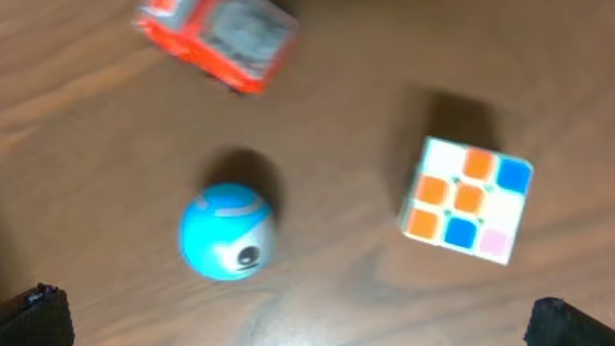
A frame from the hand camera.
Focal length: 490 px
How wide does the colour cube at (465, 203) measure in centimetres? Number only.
5.9
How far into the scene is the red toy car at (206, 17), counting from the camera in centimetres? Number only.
27.0
